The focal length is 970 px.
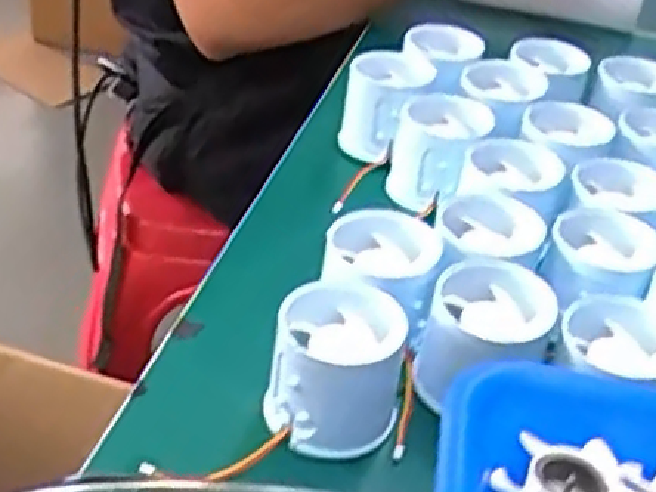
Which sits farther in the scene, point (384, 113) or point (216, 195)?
point (216, 195)

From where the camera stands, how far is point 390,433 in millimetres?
408

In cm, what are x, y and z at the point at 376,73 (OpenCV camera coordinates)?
(3.0, -10.9, 60.9)

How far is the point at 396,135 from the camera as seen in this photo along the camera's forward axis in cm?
56.3

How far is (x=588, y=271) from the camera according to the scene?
44.9cm

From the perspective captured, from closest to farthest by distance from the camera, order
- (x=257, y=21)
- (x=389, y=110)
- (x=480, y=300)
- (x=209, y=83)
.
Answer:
(x=480, y=300), (x=389, y=110), (x=209, y=83), (x=257, y=21)

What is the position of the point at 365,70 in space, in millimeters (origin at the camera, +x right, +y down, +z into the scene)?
(23, -109, 597)

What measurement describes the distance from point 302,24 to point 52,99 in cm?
156.9

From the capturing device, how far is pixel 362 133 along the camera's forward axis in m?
0.601

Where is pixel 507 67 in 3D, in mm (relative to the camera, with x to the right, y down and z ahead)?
(114, -114, 614)

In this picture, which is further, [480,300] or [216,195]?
[216,195]

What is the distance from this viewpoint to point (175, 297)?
1067 mm

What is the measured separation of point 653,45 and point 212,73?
41.5 cm

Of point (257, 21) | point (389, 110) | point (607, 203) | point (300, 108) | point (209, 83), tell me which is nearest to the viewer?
point (607, 203)

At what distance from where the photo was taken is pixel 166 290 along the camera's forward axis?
3.543 ft

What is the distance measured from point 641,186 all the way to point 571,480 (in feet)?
0.872

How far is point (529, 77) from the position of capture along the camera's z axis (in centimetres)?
61.1

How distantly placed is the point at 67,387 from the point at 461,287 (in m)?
0.537

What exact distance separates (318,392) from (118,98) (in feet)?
2.752

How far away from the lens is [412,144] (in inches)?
21.58

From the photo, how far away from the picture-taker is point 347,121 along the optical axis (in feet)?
2.012

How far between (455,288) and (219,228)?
615 mm
